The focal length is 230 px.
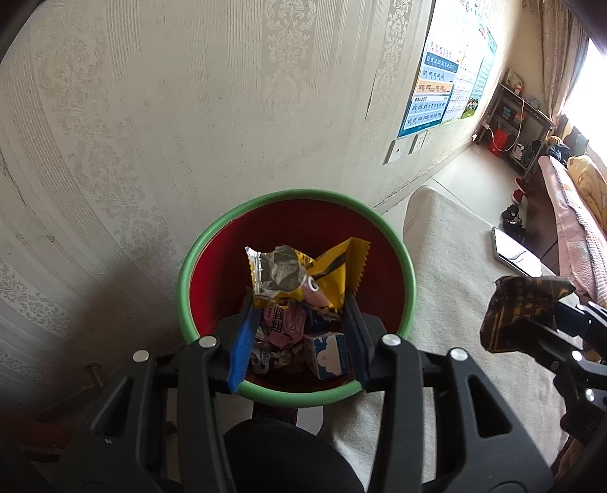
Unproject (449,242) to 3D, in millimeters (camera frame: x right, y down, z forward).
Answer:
(222, 6, 301)

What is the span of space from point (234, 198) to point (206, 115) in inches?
6.02

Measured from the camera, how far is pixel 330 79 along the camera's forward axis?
31.3 centimetres

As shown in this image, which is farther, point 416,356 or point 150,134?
point 150,134

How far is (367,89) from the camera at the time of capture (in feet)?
1.251

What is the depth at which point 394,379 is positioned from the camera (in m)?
0.057

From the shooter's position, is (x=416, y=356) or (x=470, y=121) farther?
(x=470, y=121)

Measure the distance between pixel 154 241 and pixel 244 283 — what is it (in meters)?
0.161

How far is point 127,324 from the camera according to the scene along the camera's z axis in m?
0.360

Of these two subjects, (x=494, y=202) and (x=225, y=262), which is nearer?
(x=225, y=262)

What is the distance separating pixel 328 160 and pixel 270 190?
145mm

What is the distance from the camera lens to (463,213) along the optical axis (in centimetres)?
34.6

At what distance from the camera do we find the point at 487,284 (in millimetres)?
261

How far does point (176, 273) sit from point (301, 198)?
0.272m

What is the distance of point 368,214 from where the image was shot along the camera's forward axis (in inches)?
10.50

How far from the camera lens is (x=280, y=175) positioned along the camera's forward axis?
0.403 metres

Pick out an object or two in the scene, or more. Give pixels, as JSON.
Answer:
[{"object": "brown wrapper", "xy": [526, 311]}]

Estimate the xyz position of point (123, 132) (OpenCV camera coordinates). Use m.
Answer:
(-0.190, -0.114, 0.176)
